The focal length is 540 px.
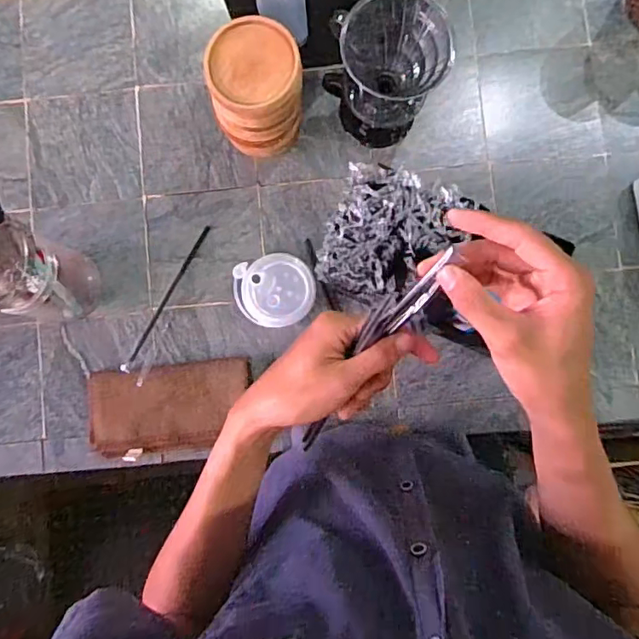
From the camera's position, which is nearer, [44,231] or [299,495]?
[299,495]

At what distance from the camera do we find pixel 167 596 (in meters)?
0.469

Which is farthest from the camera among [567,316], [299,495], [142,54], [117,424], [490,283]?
[142,54]

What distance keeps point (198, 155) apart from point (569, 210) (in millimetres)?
488

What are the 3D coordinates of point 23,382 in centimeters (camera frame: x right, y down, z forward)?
(-38.4, 8.1, 70.1)

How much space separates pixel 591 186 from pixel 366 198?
1.259 ft

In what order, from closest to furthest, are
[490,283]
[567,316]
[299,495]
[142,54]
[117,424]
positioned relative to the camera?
[567,316], [490,283], [299,495], [117,424], [142,54]

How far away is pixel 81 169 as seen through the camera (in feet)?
2.357

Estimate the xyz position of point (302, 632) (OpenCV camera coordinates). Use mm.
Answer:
(-11, 189, 326)

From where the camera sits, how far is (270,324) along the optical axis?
0.669 meters

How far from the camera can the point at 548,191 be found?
0.698m

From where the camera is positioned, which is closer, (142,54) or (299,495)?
(299,495)

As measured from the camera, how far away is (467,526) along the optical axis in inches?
16.84

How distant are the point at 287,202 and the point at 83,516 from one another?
1.441 meters

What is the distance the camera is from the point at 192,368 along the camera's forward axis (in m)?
0.677

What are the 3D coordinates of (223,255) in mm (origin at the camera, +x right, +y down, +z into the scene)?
(-124, -83, 698)

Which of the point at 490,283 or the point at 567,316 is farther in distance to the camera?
the point at 490,283

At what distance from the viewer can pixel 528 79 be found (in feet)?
2.329

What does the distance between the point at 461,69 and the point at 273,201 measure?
0.304 metres

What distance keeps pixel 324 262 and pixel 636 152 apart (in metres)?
0.496

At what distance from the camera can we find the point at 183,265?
2.291 ft

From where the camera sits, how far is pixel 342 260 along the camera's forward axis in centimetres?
47.5

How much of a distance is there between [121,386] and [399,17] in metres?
0.527
